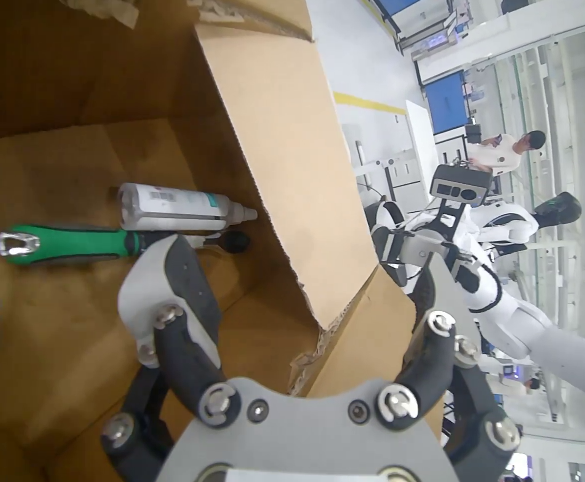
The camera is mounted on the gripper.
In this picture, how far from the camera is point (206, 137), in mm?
Approximately 286 mm.
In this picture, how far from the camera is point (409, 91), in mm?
Approximately 4722 mm.
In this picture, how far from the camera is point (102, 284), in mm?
Approximately 202 mm.
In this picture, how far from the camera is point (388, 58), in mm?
Approximately 3752 mm.
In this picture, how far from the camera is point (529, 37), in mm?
Approximately 4333 mm.
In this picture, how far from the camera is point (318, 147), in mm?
Approximately 201 mm.
